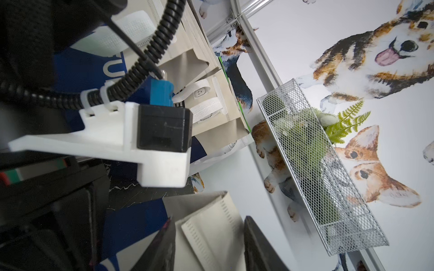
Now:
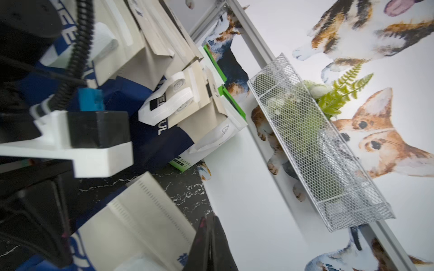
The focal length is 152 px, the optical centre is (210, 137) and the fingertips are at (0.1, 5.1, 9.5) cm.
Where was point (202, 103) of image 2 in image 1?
[231, 116]
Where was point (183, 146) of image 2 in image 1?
[194, 156]
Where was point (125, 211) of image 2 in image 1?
[199, 237]
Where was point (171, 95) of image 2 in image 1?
[194, 102]
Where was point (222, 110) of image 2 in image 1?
[246, 126]
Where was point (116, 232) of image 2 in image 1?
[184, 262]
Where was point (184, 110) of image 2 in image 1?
[208, 120]
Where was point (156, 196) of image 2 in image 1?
[234, 218]
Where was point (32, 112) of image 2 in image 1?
[83, 98]
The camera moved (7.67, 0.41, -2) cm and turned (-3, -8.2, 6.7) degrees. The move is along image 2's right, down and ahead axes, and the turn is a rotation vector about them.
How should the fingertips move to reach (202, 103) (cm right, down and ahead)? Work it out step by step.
In image 1: (231, 116)
Lens distortion: small
With the camera's turn undone = (231, 116) rotated by (3, 8.2, -6.7) degrees = (251, 103)
Parallax in x = 251 - 202 = 49 px
Pixels from centre = 251 - 210 = 41 px
Depth = (focal length * move right - pixels from centre * move ahead) / parallax = (152 * 7.67 - 41 * (-2)) / 49 = (1165.84 - (-82)) / 49 = 1247.84 / 49 = 25.5 cm
Right of the camera: about -1.3 cm
Down from the camera: about -5.3 cm
Offset = (right, down, depth) - fingertips = (-1.3, -5.3, 25.5) - (0.1, 5.1, 9.5) = (-1.4, -10.4, 16.0) cm
Would the fingertips close on that exact spot? no
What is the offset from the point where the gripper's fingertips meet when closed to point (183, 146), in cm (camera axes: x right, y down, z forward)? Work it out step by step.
In image 1: (194, 156)
Lens distortion: small
With the camera's turn undone = (194, 156) rotated by (3, 8.2, -6.7) degrees = (218, 148)
Parallax in x = 218 - 183 = 35 px
Pixels from centre = 218 - 210 = 8 px
Depth = (focal length * move right - pixels from centre * move ahead) / parallax = (152 * 7.67 - 8 * (-2)) / 35 = (1165.84 - (-16)) / 35 = 1181.84 / 35 = 33.8 cm
Right of the camera: about -6.1 cm
Down from the camera: about 1.8 cm
Offset = (right, down, depth) - fingertips = (-6.1, 1.8, 33.8) - (0.1, 5.1, 9.5) = (-6.2, -3.3, 24.3) cm
Would the fingertips close on that exact spot? no
